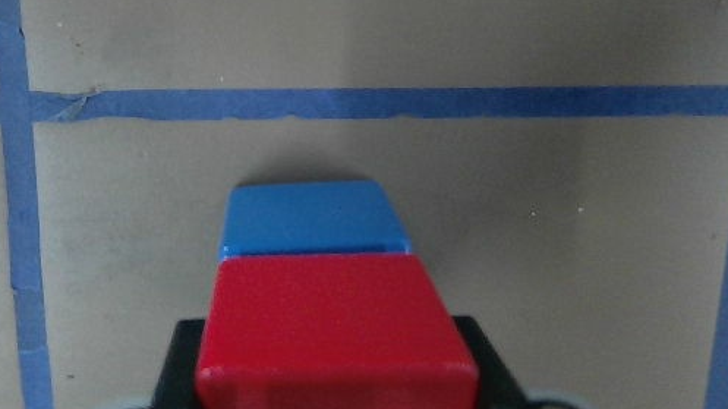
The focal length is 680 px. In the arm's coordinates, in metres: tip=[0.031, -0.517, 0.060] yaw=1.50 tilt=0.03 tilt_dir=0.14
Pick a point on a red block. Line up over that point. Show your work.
Red block: at (334, 356)
Going straight down, the gripper lands at: (324, 353)
Offset right in the picture ≈ 0.000 m
Offset up in the picture ≈ 0.018 m
Picture right, in the arm's axes = (cos(yaw), sin(yaw)) = (cos(1.50), sin(1.50)) = (0.071, 0.997)
Picture up, in the arm's axes = (-sin(yaw), cos(yaw)) = (-0.997, 0.071)
Move = offset right × picture right + offset up × picture up = 0.000 × (0.071, 0.997) + 0.018 × (-0.997, 0.071) = (-0.018, 0.001) m
New position = tip + move = (0.031, -0.517) + (-0.018, 0.001) = (0.013, -0.516) m
Length of the move = √((-0.018)² + 0.001²) = 0.018 m
Already lined up (within 0.02 m)? 0.018 < 0.02, so yes
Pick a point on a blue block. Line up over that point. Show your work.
Blue block: at (311, 217)
Going straight down, the gripper lands at: (324, 353)
Offset right in the picture ≈ -0.001 m
Offset up in the picture ≈ 0.023 m
Picture right, in the arm's axes = (cos(yaw), sin(yaw)) = (cos(1.50), sin(1.50)) = (0.071, 0.997)
Picture up, in the arm's axes = (-sin(yaw), cos(yaw)) = (-0.997, 0.071)
Move = offset right × picture right + offset up × picture up = -0.001 × (0.071, 0.997) + 0.023 × (-0.997, 0.071) = (-0.023, 0.001) m
New position = tip + move = (0.031, -0.517) + (-0.023, 0.001) = (0.008, -0.516) m
Length of the move = √((-0.023)² + 0.001²) = 0.023 m
Already lined up (within 0.02 m)? 0.023 ≥ 0.02, so no
